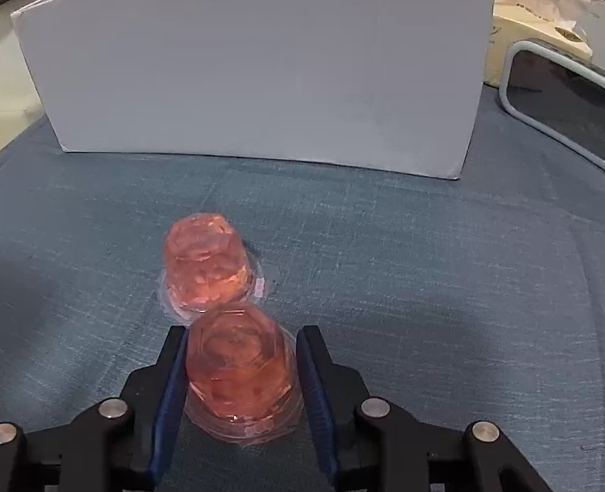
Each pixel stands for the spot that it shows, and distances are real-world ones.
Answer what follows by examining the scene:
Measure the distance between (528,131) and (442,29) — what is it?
0.166 m

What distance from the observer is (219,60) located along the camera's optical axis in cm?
17.7

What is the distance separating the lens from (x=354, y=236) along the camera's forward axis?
0.592 ft

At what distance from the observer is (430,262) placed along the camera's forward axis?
170 millimetres

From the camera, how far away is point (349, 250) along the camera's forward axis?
0.175 metres

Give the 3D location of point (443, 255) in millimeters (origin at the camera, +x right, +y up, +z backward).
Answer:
(69, -5, -172)

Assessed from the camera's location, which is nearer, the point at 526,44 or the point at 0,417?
the point at 0,417

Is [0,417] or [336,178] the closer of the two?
[0,417]

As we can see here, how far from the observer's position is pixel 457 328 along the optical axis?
0.146m

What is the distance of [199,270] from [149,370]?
56 millimetres

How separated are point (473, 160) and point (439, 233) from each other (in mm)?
79

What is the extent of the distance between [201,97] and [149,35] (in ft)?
0.157

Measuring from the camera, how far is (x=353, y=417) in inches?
3.16

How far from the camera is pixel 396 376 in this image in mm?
133

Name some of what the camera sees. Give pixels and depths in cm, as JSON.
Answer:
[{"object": "table", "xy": [459, 308], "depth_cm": 15.3}]

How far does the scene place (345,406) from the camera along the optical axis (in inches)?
3.30

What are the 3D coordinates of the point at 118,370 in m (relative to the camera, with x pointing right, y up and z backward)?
(-0.072, -0.051, -0.131)

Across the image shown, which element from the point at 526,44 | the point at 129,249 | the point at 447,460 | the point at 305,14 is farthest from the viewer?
the point at 526,44
